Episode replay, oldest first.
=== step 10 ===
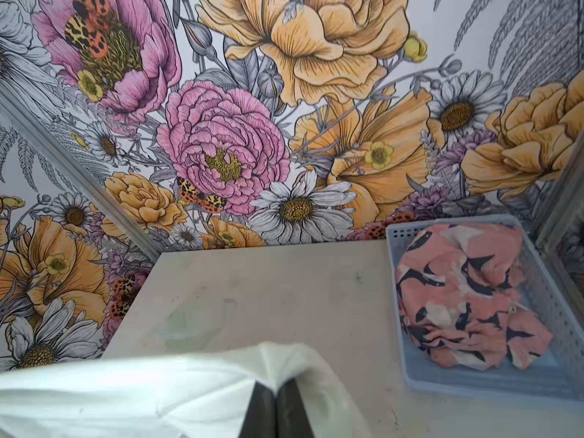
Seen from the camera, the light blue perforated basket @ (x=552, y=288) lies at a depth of 0.442 m.
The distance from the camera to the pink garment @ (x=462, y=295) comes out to 0.502 m.
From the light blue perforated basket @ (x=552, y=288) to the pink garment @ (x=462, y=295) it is 0.126 m.
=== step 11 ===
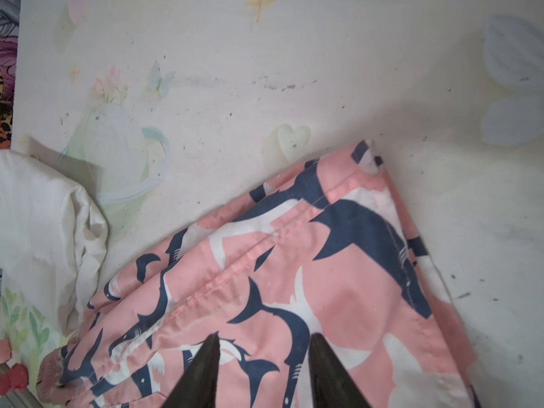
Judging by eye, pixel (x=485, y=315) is 0.170 m from the camera.
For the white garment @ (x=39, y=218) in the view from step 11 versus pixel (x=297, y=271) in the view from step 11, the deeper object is the white garment @ (x=39, y=218) in the view from step 11.
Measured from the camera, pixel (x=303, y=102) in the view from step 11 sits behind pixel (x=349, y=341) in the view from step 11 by 0.046 m.
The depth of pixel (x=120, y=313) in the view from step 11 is 0.258 m.
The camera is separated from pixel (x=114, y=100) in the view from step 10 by 0.566 m.
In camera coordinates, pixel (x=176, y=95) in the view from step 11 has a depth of 0.285 m.
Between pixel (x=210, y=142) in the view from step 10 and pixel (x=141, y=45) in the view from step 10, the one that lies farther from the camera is pixel (x=210, y=142) in the view from step 10.
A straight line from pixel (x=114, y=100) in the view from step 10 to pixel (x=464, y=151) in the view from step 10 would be 0.781 m long.
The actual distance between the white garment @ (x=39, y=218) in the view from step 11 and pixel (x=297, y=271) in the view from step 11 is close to 0.430 m.
